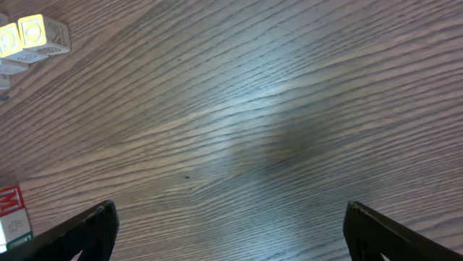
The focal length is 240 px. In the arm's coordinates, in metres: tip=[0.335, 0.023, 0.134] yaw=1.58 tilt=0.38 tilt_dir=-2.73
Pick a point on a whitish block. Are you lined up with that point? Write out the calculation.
Whitish block: pixel (44, 32)
Going straight down, the gripper lands at: (252, 153)
Gap right in the image ≈ -0.208 m
Gap up in the image ≈ 0.120 m
Image right, in the arm's axes = (cos(yaw), sin(yaw)) = (cos(1.58), sin(1.58)) = (-0.009, 1.000)
Image up, in the arm's axes = (-sin(yaw), cos(yaw)) = (-1.000, -0.009)
Move = gap right × image right + gap up × image up = -0.208 × (-0.009, 1.000) + 0.120 × (-1.000, -0.009) = (-0.118, -0.209) m
Target = tip + move = (0.335, 0.023) + (-0.118, -0.209) = (0.217, -0.186) m
Distance to move = √((-0.118)² + (-0.209)²) = 0.240 m
Lined up (within 0.02 m)? 0.240 ≥ 0.02, so no
